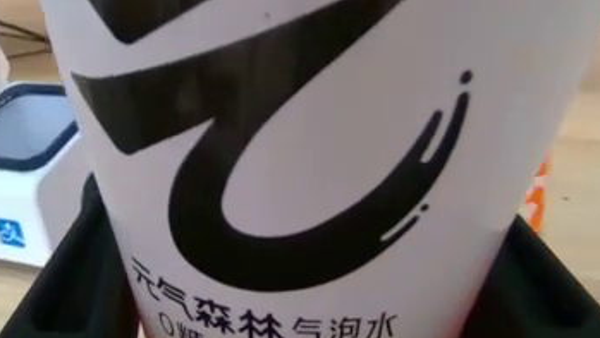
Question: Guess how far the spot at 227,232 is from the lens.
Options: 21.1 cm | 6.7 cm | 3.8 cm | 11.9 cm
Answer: 6.7 cm

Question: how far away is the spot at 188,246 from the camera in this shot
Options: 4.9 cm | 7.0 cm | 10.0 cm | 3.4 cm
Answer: 7.0 cm

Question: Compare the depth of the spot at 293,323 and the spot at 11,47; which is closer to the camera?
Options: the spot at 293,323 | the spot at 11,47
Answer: the spot at 293,323

